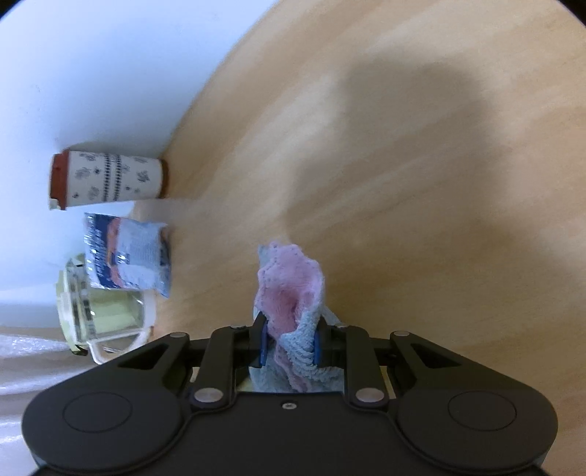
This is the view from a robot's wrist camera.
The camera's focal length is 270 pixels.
the point at (368, 442) vs the point at (475, 131) nearer	the point at (368, 442)
further back: the point at (463, 227) or the point at (57, 227)	the point at (57, 227)
nearer to lens (the point at (368, 182) / the point at (392, 356))	the point at (392, 356)
sensor-to-point at (375, 242) distance	6.2 inches
